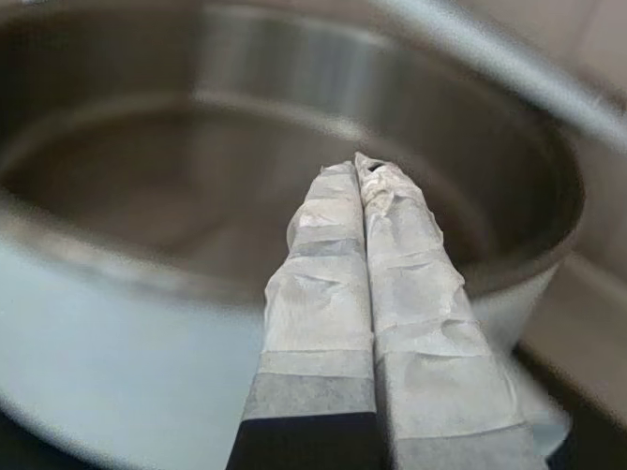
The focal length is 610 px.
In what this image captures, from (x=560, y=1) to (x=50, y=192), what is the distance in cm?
35.0

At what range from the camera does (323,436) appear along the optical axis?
7.5cm

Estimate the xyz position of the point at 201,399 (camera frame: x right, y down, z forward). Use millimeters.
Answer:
(-38, 55, 204)

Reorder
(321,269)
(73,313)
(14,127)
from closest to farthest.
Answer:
1. (321,269)
2. (73,313)
3. (14,127)

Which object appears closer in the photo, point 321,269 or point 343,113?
point 321,269

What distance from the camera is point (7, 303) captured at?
20.8 centimetres

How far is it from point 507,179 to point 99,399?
239mm

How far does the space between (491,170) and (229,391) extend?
0.220 meters

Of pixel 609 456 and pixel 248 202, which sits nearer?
pixel 609 456

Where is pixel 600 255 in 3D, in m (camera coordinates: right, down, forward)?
(0.191, 0.013, 0.402)

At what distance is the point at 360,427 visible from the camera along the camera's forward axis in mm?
76

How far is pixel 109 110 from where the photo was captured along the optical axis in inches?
16.22

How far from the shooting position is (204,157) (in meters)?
0.417

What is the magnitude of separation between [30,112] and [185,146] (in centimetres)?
10.1

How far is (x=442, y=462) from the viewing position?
72mm

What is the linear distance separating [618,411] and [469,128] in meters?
0.181

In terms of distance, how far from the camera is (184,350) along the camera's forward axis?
191 millimetres

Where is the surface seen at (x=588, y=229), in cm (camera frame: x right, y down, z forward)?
(18.5, -0.4, 40.6)

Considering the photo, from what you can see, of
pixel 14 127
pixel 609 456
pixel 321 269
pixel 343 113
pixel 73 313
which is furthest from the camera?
pixel 343 113

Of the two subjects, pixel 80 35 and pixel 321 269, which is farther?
pixel 80 35

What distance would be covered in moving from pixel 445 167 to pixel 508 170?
56 millimetres

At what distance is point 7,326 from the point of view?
214 mm

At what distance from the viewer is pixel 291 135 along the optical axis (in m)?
0.435
